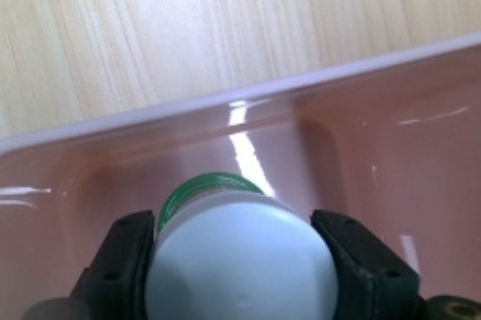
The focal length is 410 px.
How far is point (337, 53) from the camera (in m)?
0.216
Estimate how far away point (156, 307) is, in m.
0.082
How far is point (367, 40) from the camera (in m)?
0.216
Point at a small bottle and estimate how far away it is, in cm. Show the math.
Position in the image: (242, 289)
Endpoints: (152, 263), (335, 301)
Size in pixels = sqrt((335 - 152)^2 + (301 - 263)^2) = 187 px
Real size ≈ 3.8 cm
Distance from the camera = focal length * real size / size in pixels = 410 * 3.8 / 187 = 8.3 cm
